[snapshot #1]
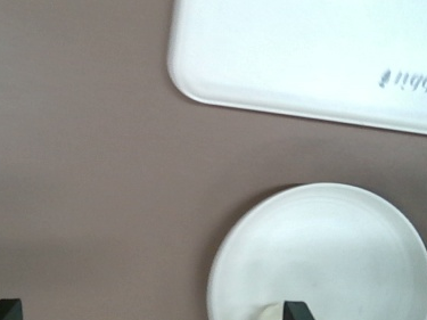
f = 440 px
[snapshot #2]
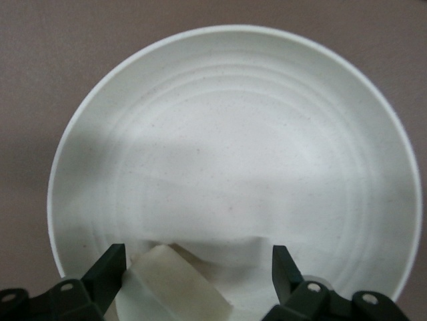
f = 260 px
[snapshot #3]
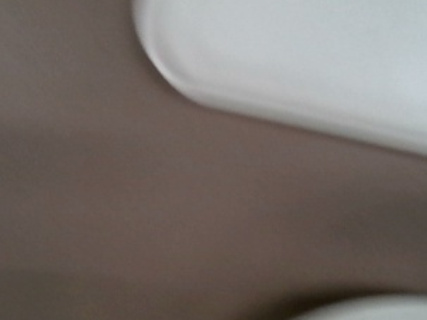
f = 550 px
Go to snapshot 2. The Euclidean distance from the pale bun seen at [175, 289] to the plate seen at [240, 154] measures 3 in.
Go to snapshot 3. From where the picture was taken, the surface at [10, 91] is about 9 in away.
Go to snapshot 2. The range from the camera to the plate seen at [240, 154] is 6 in.
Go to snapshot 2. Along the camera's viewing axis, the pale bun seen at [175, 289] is 5 in out.
